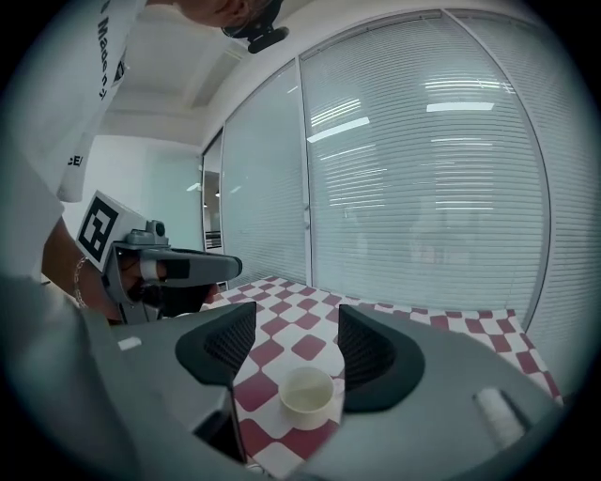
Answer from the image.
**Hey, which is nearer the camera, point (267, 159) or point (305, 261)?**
Point (305, 261).

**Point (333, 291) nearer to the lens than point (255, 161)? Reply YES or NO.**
YES.

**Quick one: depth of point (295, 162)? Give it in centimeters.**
73.3 centimetres.

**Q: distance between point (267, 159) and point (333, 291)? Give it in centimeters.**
90.3 centimetres.

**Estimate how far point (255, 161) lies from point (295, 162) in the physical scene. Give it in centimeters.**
40.4 centimetres.

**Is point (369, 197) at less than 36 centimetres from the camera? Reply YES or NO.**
NO.

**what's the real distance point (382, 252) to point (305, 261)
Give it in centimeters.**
37.3 centimetres.

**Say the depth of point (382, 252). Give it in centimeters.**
52.1 centimetres.

